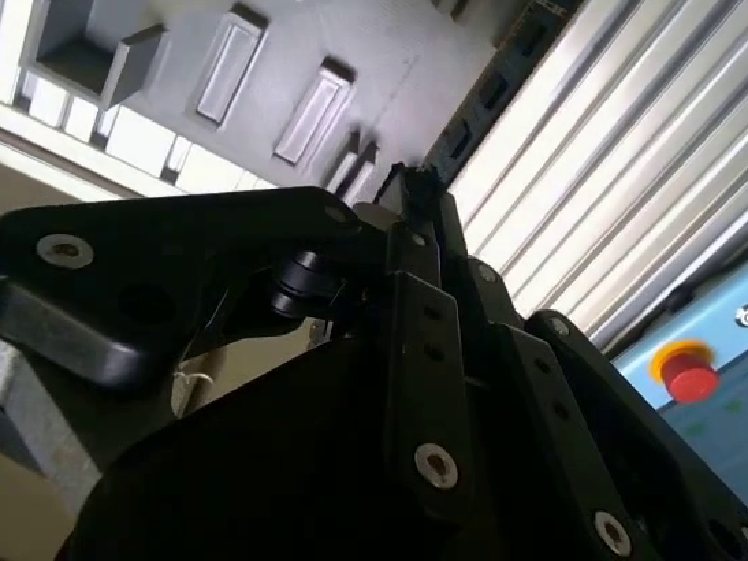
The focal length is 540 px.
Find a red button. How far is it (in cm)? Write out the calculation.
Pixel: (687, 374)
Endpoints: (666, 389), (712, 367)
Size in the image = sqrt((712 - 666)^2 + (389 - 367)^2) = 51 px
Real size ≈ 2.8 cm
Depth = focal length * real size / size in the image = 540 * 2.8 / 51 = 29.6 cm
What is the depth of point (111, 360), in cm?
6.5
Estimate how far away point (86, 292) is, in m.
0.07
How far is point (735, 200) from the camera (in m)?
0.31
